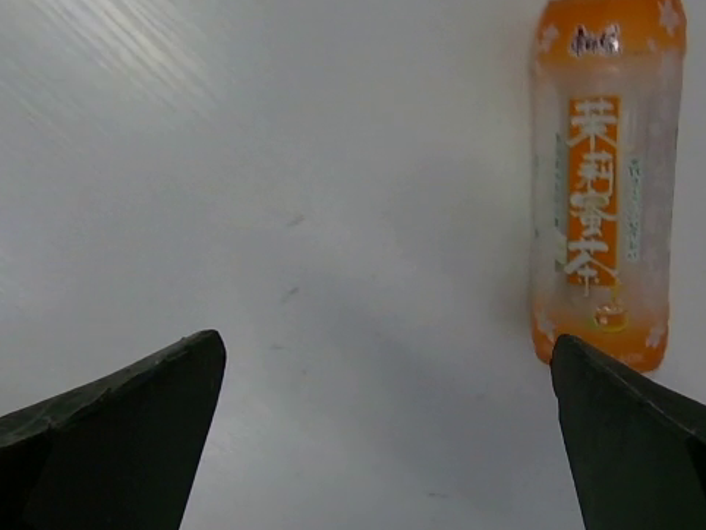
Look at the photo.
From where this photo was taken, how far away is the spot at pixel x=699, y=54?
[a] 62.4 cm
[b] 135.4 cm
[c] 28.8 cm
c
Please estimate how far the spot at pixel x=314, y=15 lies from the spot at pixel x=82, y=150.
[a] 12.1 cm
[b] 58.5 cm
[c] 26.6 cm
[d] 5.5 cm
a
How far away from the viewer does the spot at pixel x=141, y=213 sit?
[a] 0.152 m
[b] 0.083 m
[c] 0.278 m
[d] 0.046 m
c
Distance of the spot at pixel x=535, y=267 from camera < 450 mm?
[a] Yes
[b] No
a
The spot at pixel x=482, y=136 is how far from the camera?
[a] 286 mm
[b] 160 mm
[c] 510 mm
a
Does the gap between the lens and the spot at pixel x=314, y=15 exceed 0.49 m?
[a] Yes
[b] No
b
